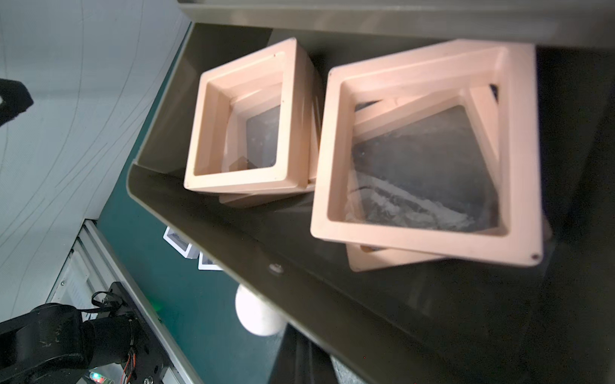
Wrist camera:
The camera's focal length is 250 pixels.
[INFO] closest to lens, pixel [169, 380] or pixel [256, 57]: Pixel [256, 57]
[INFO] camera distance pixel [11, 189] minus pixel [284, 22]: 324 mm
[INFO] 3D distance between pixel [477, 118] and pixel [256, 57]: 109 mm
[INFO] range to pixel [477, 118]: 105 mm
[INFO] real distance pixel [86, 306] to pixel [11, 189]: 242 mm
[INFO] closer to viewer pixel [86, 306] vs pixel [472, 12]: Pixel [472, 12]
